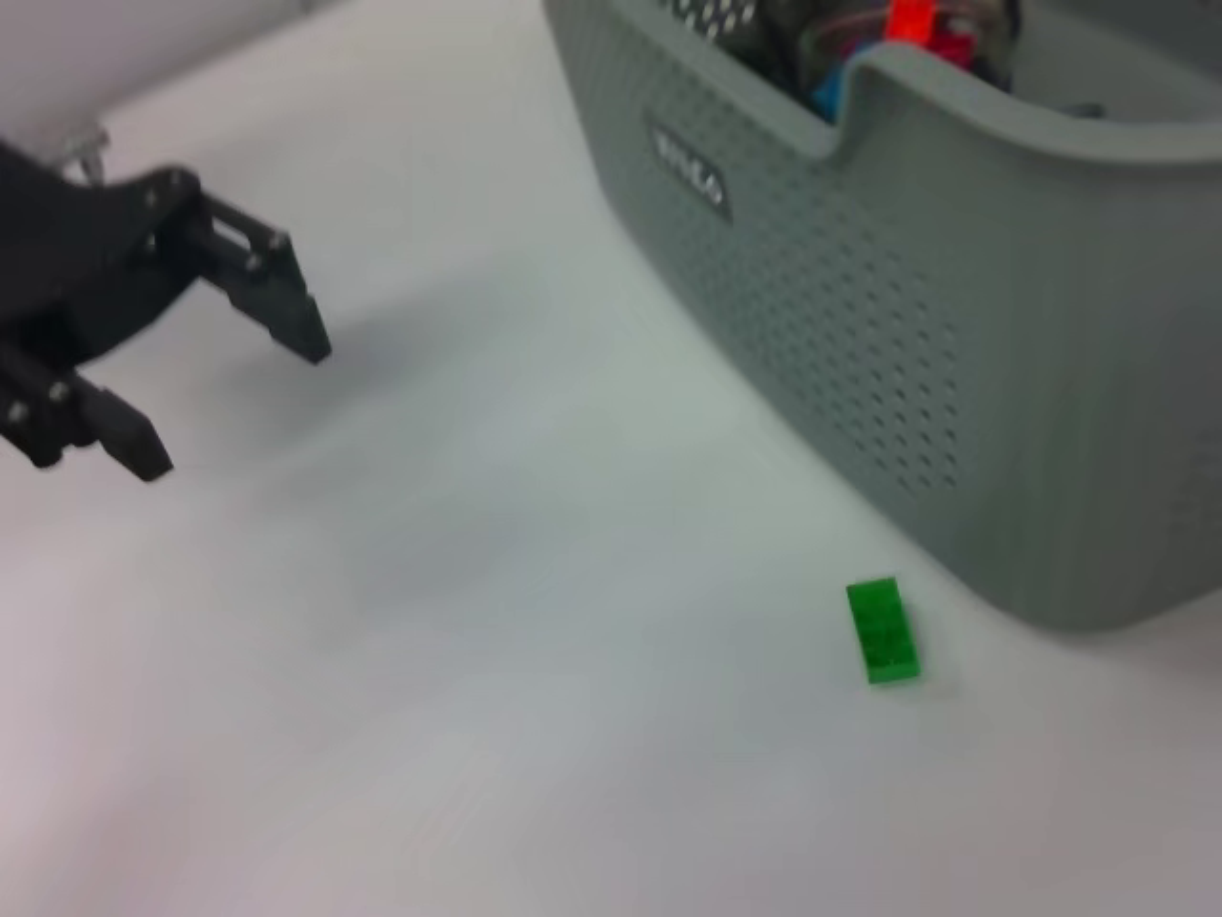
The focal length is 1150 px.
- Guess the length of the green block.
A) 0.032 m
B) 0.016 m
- A) 0.032 m
